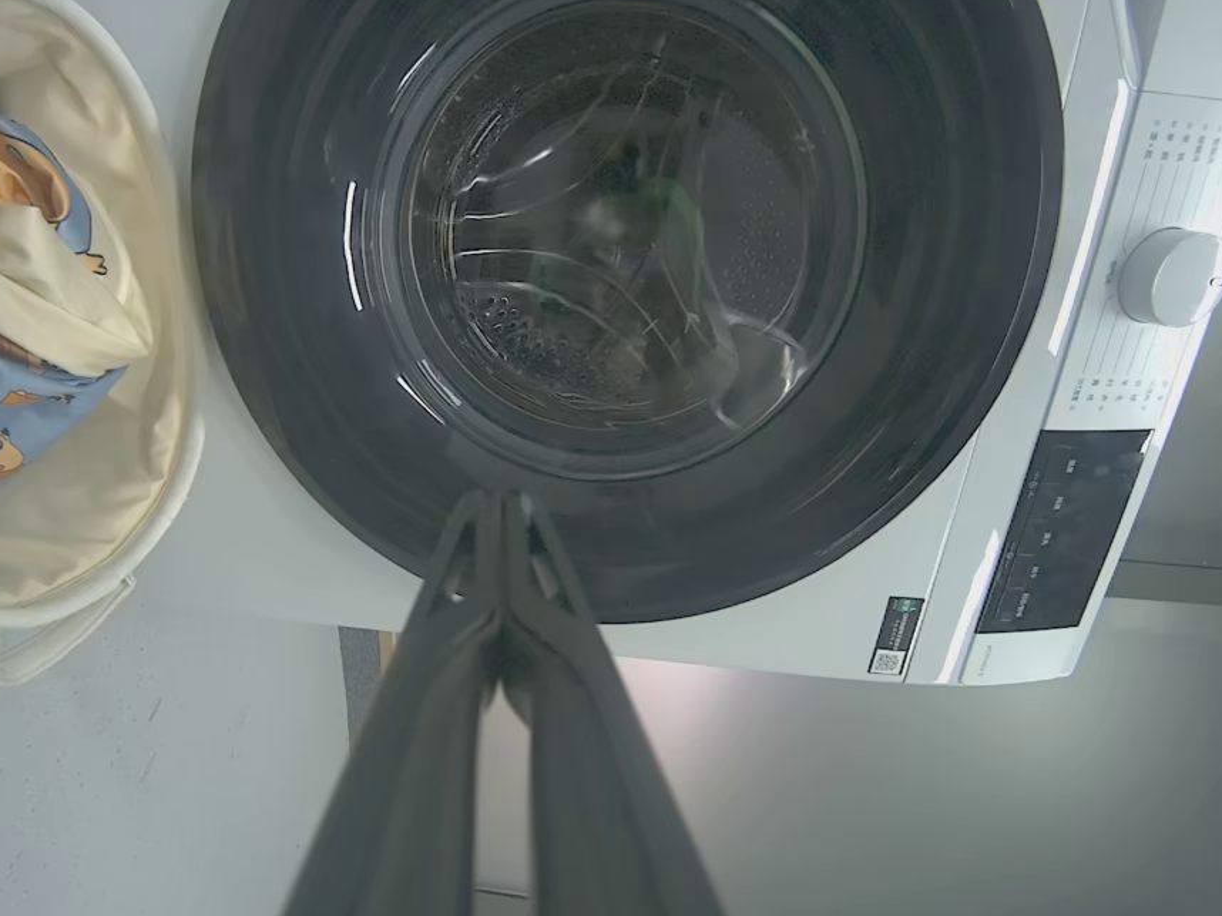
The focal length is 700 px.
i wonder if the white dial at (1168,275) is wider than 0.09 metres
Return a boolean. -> false
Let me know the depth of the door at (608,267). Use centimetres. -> 45.9 centimetres from the camera.
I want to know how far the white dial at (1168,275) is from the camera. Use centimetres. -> I'd say 38.6 centimetres.
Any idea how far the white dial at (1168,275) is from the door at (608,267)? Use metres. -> Looks like 0.324 metres.
